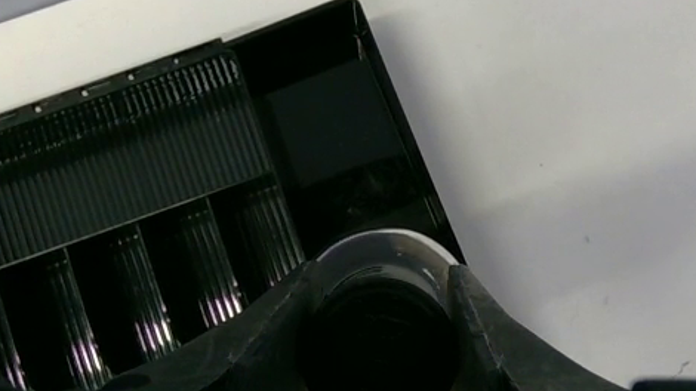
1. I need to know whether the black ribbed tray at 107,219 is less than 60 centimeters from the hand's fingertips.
Yes.
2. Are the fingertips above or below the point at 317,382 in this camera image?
Above.
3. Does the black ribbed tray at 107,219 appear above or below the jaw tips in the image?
Above.
